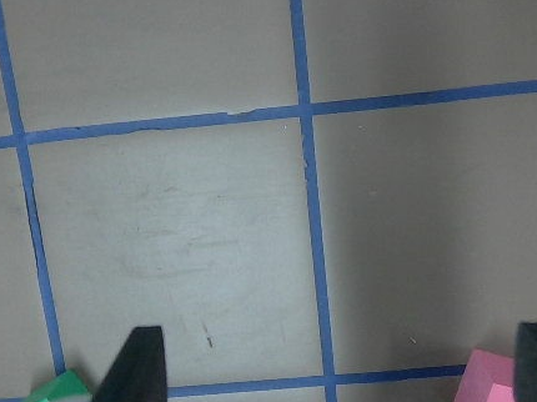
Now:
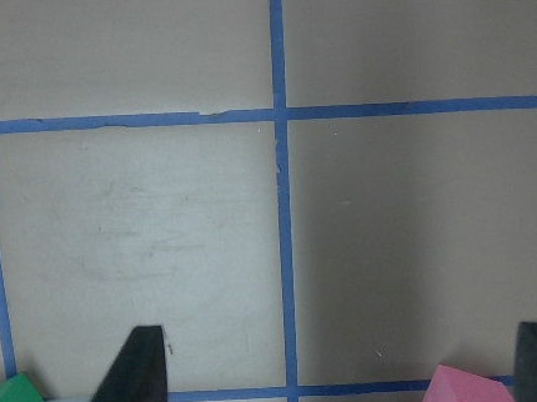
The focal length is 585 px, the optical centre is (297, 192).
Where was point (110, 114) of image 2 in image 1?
[143, 118]
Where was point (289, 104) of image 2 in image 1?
[313, 100]
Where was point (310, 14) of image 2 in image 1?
[329, 11]
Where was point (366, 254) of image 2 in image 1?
[395, 242]
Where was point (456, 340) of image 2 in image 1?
[489, 324]
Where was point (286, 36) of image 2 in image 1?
[307, 34]
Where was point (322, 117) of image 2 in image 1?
[346, 111]
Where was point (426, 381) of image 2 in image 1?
[461, 366]
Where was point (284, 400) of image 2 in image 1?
[321, 388]
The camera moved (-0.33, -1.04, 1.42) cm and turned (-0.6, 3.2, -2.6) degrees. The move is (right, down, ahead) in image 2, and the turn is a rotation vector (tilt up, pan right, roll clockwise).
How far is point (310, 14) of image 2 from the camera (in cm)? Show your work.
In image 1: (329, 11)
Lens distortion: small
Corrected for the turn = (329, 11) rotated by (0.6, -3.2, 2.6) degrees = (305, 6)
Parallax in y = 6 − 14 = -8 px, too small to triangulate
Depth by eye ≈ 44.3 cm
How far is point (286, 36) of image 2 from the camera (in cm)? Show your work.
In image 1: (307, 34)
Lens distortion: small
Corrected for the turn = (307, 34) rotated by (0.6, -3.2, 2.6) degrees = (282, 27)
Parallax in y = 27 − 36 = -9 px, too small to triangulate
Depth by eye ≈ 44.6 cm
